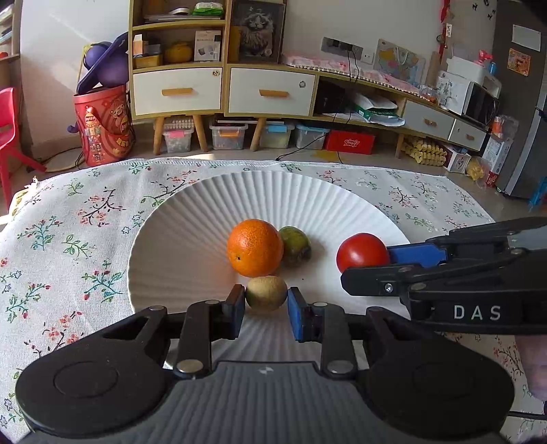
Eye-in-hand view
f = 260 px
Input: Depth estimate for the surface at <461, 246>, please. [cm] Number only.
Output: 13.0
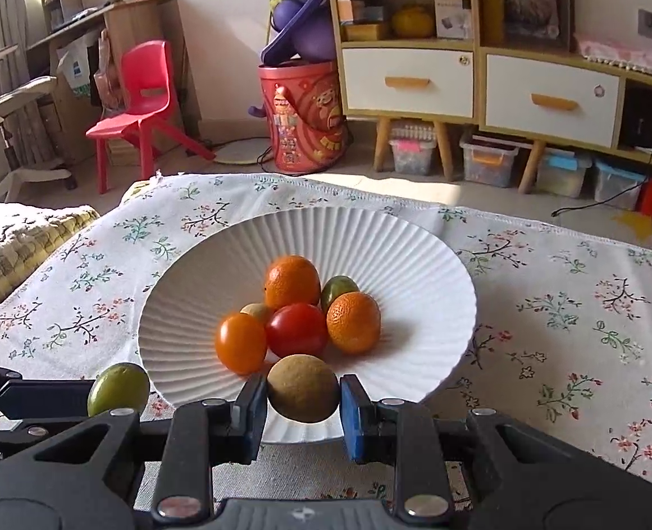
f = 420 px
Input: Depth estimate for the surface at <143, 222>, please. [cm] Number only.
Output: 41.3
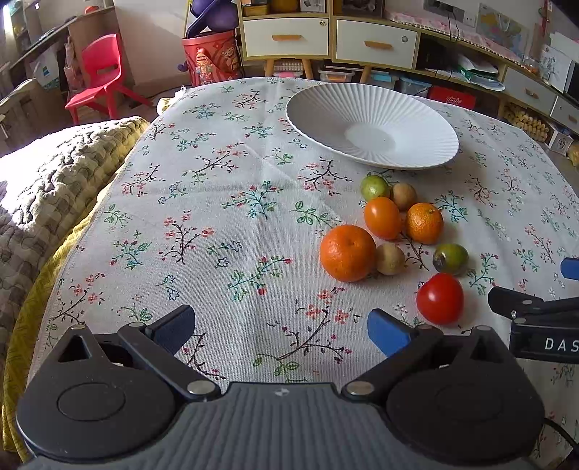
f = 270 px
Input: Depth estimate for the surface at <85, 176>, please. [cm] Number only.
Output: 27.0
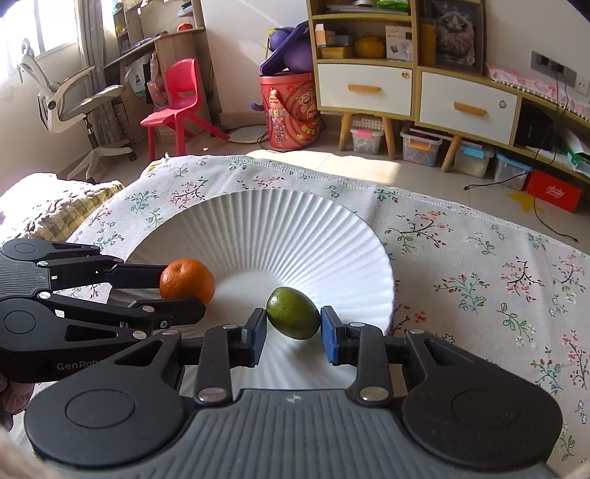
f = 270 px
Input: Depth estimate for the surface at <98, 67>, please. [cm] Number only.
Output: 123.9
